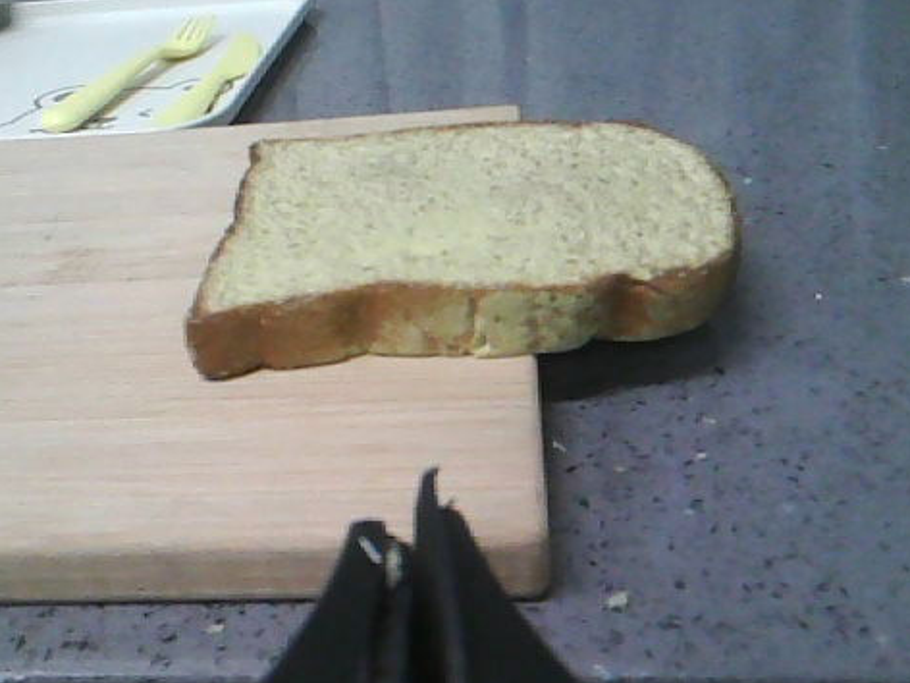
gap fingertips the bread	14.6 cm
